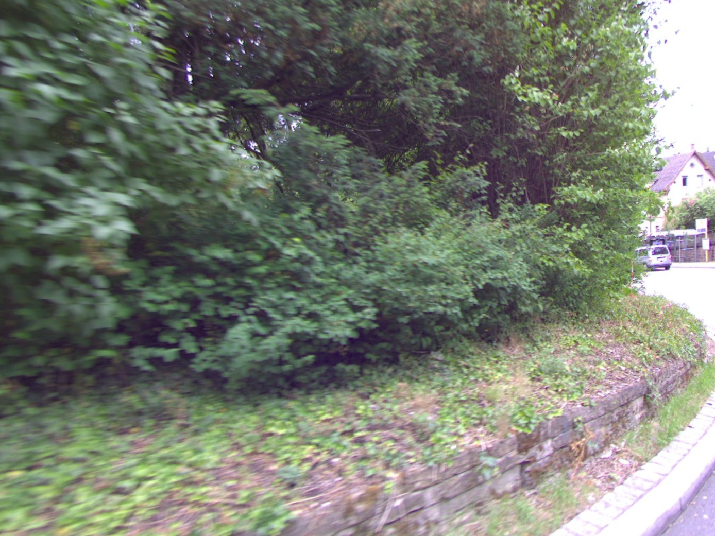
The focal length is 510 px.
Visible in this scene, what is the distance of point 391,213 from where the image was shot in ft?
13.5

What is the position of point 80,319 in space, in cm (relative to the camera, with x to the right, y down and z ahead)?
(-121, 22, 231)

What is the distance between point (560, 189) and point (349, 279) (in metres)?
3.01

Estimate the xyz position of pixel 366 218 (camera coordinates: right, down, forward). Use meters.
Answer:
(0.07, -0.37, 3.89)

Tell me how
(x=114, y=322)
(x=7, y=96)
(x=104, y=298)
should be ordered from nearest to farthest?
(x=7, y=96)
(x=104, y=298)
(x=114, y=322)

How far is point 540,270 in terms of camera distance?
16.0ft

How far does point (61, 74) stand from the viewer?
7.20 feet

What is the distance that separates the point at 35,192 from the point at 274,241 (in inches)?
50.1

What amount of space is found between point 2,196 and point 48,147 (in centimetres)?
30

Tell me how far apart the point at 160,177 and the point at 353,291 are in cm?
136

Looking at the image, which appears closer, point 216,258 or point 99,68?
point 99,68

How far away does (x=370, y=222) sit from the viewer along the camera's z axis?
3929 mm

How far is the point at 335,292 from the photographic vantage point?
3446 millimetres

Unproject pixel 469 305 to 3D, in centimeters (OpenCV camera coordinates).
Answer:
(94, 30, 423)

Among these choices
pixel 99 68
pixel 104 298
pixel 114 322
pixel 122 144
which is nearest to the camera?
pixel 99 68

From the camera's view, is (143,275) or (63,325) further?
(143,275)

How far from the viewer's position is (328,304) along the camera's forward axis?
3300 mm

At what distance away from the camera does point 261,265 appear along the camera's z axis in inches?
128

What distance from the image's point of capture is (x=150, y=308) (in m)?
2.62

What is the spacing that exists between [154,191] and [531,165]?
4790mm

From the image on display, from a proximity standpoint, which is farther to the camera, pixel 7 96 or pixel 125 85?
pixel 125 85

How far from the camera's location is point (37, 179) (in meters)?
2.22

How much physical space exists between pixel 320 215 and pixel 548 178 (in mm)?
3971
